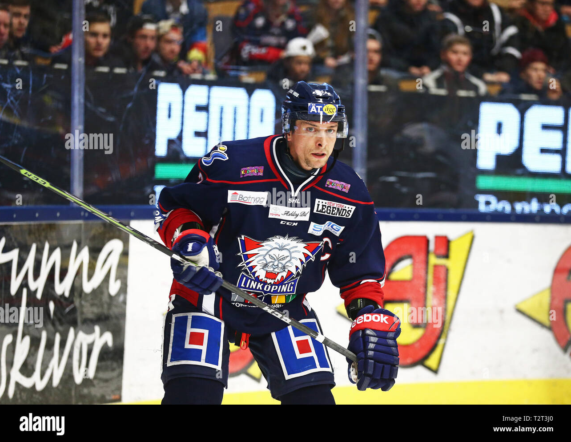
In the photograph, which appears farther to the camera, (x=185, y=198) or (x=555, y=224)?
(x=555, y=224)

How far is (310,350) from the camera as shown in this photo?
6.05 metres

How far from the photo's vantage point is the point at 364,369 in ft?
19.6

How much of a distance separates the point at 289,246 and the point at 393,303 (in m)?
3.66

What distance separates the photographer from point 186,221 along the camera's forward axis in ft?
19.6

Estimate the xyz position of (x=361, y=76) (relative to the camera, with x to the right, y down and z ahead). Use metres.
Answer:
(0.47, -0.90, 9.59)

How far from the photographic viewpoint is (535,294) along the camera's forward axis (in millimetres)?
10210

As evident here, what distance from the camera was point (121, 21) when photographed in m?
8.60

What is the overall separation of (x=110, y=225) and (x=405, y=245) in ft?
6.84

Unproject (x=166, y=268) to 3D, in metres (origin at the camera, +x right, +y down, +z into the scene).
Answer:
(-0.68, 0.27, 8.87)

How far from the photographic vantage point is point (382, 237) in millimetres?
9765

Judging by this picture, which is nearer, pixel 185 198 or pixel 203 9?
pixel 185 198

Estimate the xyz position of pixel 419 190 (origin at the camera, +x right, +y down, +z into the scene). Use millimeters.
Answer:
(863, -198, 9906)

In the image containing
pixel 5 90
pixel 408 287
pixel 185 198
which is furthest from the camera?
pixel 408 287

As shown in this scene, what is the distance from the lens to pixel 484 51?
10.1 m

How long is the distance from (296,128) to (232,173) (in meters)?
0.31

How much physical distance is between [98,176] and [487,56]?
9.44 ft

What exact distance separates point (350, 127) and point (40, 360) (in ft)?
8.40

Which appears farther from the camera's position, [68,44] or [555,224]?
[555,224]

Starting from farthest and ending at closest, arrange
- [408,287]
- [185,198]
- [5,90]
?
[408,287]
[5,90]
[185,198]

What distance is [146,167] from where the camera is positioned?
29.2ft

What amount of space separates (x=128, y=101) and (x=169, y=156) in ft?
1.42

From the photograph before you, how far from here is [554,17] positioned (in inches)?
405
